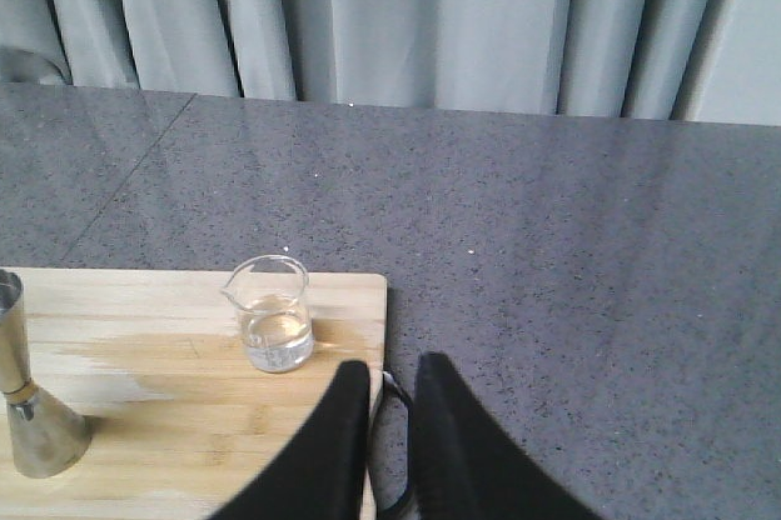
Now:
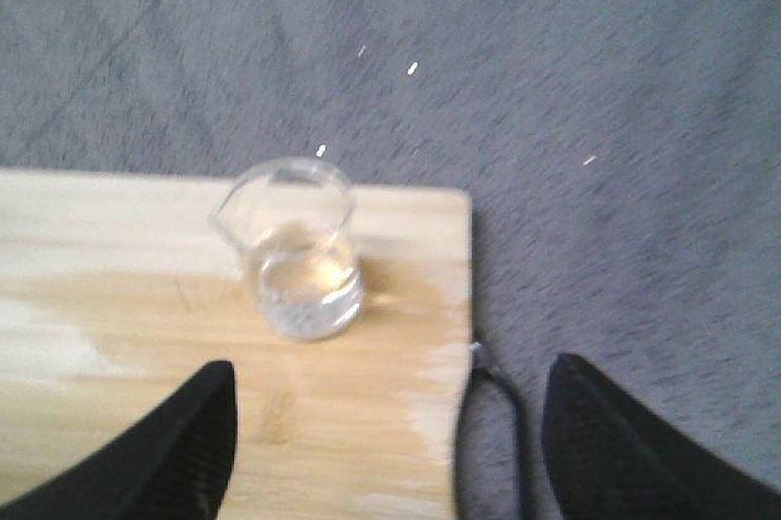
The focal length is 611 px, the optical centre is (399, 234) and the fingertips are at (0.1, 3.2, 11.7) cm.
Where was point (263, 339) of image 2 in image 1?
[248, 373]
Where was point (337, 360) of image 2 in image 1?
[296, 383]
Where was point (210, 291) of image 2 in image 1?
[212, 344]
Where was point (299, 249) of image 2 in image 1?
[274, 313]
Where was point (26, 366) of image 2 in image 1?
[92, 397]
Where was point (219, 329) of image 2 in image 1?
[219, 368]
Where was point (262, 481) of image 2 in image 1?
[249, 455]
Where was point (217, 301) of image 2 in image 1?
[217, 350]
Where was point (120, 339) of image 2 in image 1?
[154, 377]
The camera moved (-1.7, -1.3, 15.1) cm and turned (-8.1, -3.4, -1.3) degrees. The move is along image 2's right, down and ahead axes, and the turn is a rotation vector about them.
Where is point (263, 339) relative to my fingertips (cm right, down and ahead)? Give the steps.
In image 1: (248, 373)
Lens distortion: small
Without the rotation = (248, 373) rotated by (8.1, 3.4, 1.3) degrees = (287, 280)
Disparity in y = 280 - 339 = -59 px
Pixels from centre = 280 - 234 = 46 px
Depth = (focal length * move down - pixels from centre * move ahead) / disparity = (611 * (-1.3) - 46 * 15.1) / (-59) = (-794.3 - 694.6) / (-59) = -1488.9 / (-59) = 25.2 cm
Right of the camera = (x - centre x) * depth / focal length = (263 - 399) * 25.2 / 611 = -5.6 cm
Down from the camera = (y - centre y) * depth / focal length = (339 - 234) * 25.2 / 611 = 4.3 cm
Offset = (right, down, depth) - fingertips = (-5.6, 4.3, 25.2) - (0.1, 3.2, 11.7) = (-5.7, 1.1, 13.5) cm
Between the fingers? no
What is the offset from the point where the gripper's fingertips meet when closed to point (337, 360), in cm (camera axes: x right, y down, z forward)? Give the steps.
In image 1: (296, 383)
Lens distortion: small
Without the rotation = (296, 383) rotated by (8.1, 3.4, 1.3) degrees = (333, 291)
Disparity in y = 291 - 360 = -69 px
Pixels from centre = 291 - 234 = 57 px
Depth = (focal length * move down - pixels from centre * move ahead) / disparity = (611 * (-1.3) - 57 * 15.1) / (-69) = (-794.3 - 860.7) / (-69) = -1655 / (-69) = 24.0 cm
Right of the camera = (x - centre x) * depth / focal length = (337 - 399) * 24.0 / 611 = -2.4 cm
Down from the camera = (y - centre y) * depth / focal length = (360 - 234) * 24.0 / 611 = 4.9 cm
Offset = (right, down, depth) - fingertips = (-2.4, 4.9, 24.0) - (0.1, 3.2, 11.7) = (-2.5, 1.7, 12.3) cm
Between the fingers? no
